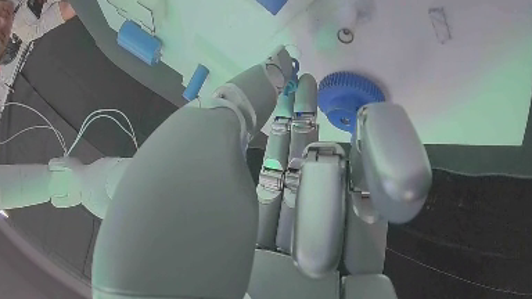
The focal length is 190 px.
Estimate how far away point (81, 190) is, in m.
0.321
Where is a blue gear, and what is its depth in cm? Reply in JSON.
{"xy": [349, 97], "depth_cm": 11.4}
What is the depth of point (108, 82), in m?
1.162
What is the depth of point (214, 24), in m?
0.151
